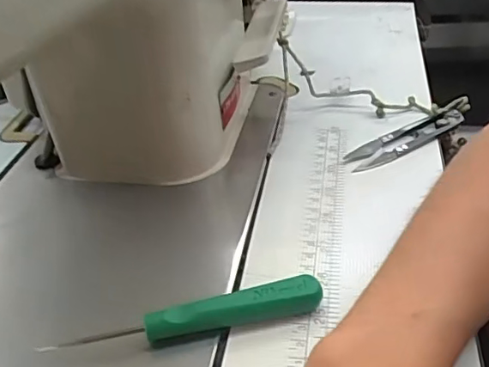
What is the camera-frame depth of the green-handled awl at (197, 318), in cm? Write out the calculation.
Edges: (36, 350), (319, 282)
Actual size across the line of sight ≈ 14.1 cm
Size in the image = √((319 − 36)² + (350 − 282)²) = 291 px
Focal length ≈ 550 px
Distance = focal length × actual size ÷ size in the image = 550 × 14.1 ÷ 291 = 26.6 cm
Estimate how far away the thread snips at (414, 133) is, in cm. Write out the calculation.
Edges: (343, 163), (469, 100)
Actual size across the line of sight ≈ 10.2 cm
Size in the image = √((469 − 343)² + (163 − 100)²) = 141 px
Distance = focal length × actual size ÷ size in the image = 550 × 10.2 ÷ 141 = 39.8 cm
